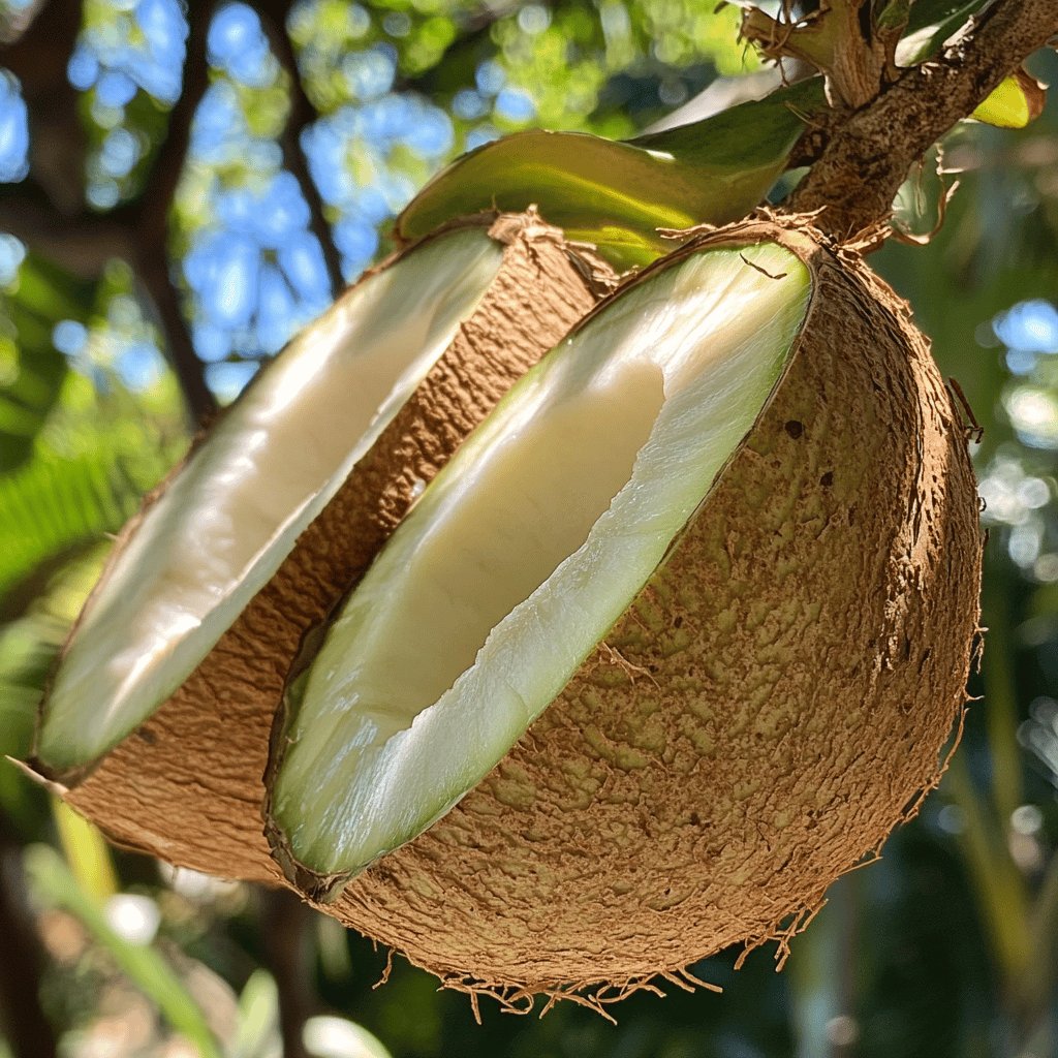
Give me a length estimate for the coconut located at (675, 667).
Options: 41.3 in | 21.0 in | 10.7 in | 5.4 in
5.4 in

Which of the green leaf located at (625, 176) or the coconut located at (675, 667) is the shorter distance from the camera?
Options: the green leaf | the coconut
the coconut

Any idea how far the green leaf located at (625, 176) is from the coconut located at (675, 667)?
Options: 2.4 in | 1.4 in | 0.8 in | 4.1 in
4.1 in

